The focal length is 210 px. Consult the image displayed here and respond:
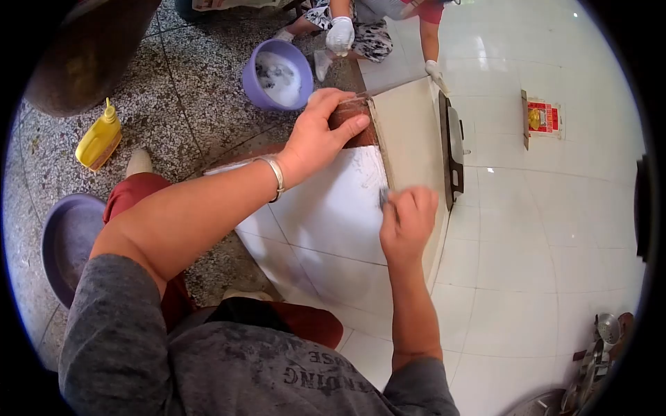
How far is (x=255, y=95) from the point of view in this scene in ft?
2.449

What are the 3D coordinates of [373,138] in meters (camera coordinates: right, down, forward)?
(0.061, -0.095, 0.271)

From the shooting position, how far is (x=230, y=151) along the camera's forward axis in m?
0.758

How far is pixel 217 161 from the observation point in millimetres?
711

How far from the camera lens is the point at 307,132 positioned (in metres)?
0.242

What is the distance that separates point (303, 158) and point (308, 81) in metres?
0.849

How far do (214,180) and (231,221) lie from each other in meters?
0.045

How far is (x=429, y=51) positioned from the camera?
0.711 meters

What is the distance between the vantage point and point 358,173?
1.055 feet

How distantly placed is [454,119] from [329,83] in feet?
2.662

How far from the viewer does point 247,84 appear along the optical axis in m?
0.716

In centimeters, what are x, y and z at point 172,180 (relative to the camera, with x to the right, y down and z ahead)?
(-50.7, -9.4, 55.8)

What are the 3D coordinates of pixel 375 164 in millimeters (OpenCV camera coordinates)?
(69, -63, 294)

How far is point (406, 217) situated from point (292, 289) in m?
0.698

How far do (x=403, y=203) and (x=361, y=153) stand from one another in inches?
3.67

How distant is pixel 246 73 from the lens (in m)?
0.684

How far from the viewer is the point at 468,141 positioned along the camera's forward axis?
1348 millimetres

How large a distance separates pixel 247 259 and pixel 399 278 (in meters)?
0.717
